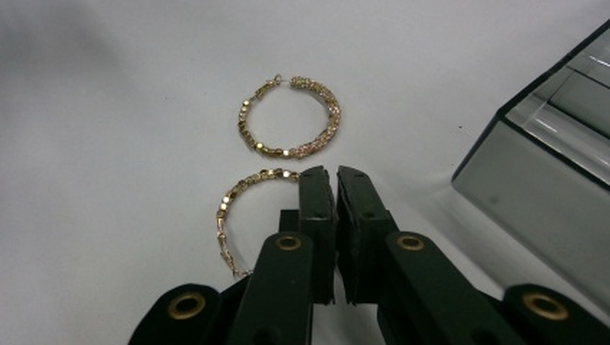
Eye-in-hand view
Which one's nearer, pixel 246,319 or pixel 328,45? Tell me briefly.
Pixel 246,319, it seems.
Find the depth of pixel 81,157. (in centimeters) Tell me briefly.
12.9 cm from the camera.
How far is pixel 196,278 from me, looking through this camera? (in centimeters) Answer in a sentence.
That's 10.2 cm.
